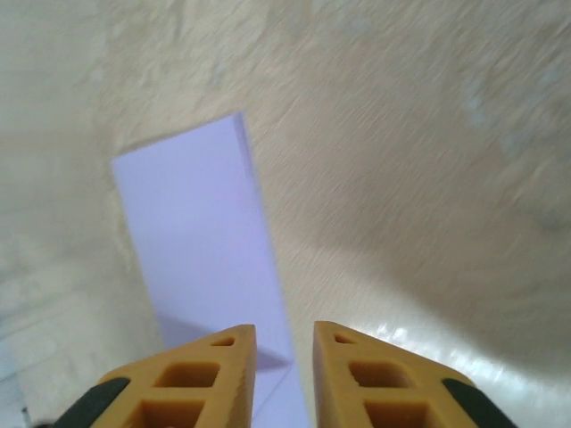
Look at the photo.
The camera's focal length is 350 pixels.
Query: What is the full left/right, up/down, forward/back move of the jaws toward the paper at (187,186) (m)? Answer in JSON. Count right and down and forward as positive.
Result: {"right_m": -0.044, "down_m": -0.013, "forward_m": 0.074}
